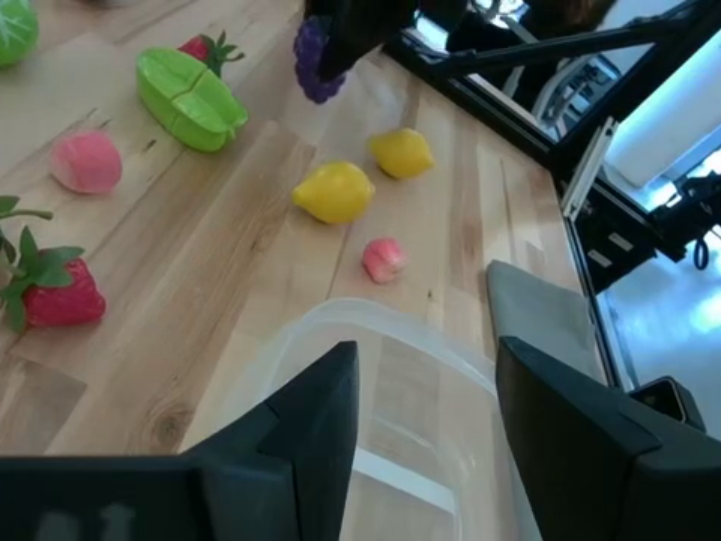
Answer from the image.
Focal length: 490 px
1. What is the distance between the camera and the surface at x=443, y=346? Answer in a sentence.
It's about 13.3 inches away.
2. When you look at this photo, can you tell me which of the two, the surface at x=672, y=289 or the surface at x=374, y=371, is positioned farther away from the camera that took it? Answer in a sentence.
The surface at x=672, y=289 is deeper.
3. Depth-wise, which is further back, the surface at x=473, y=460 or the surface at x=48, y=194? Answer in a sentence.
The surface at x=473, y=460 is further.
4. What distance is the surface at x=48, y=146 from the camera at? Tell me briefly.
10.4 inches from the camera.
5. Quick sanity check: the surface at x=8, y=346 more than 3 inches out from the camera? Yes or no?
Yes
